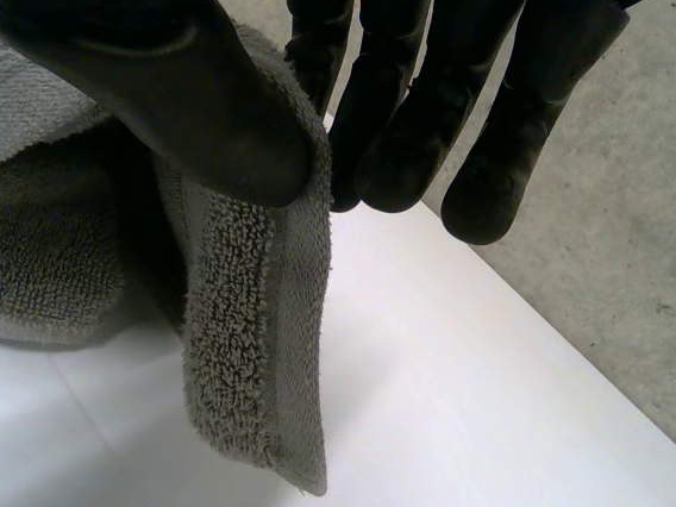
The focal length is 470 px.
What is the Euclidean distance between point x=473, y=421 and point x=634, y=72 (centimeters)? Approx. 42.5 cm.
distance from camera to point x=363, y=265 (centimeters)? Approx. 47.4 cm.
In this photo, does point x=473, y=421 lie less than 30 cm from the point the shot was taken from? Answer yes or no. No.
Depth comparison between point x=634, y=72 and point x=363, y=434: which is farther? Point x=634, y=72.
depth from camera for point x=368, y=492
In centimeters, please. Approx. 29.3 cm.
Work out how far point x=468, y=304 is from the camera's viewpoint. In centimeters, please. Approx. 53.3 cm.
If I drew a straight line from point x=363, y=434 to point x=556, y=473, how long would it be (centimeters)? Approx. 19.9 cm.
